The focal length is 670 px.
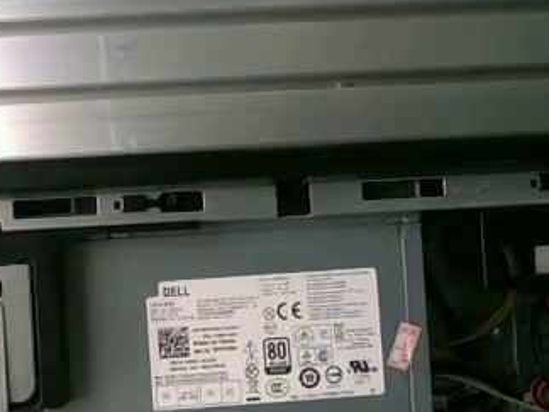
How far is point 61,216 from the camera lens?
0.207 m

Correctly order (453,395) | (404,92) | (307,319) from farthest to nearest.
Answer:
(404,92), (453,395), (307,319)

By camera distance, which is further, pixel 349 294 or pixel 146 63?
pixel 146 63

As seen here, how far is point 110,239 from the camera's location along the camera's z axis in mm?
217

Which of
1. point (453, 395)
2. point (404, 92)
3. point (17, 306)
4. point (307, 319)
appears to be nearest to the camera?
point (17, 306)

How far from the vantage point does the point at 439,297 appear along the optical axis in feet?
1.273

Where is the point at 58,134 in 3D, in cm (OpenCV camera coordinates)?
(-12.2, -4.0, 37.3)

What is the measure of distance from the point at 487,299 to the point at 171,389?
0.229 m

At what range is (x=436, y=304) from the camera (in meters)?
0.387

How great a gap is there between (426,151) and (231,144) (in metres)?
0.178

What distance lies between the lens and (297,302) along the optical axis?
22.4 centimetres

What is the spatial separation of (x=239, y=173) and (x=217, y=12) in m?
0.207

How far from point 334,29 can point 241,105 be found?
7.0cm

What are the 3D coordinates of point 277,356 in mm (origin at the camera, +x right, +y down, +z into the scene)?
(1, 50, 222)

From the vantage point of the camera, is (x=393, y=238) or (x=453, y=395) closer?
(x=393, y=238)

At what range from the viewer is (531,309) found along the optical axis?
1.234 ft

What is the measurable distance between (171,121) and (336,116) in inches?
3.69

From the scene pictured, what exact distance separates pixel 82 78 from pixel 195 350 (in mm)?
217

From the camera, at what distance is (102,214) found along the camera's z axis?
8.22 inches

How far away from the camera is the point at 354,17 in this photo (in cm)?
40.5

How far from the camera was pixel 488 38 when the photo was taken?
1.361 ft

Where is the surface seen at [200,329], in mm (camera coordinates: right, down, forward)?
(-24, 41, 219)
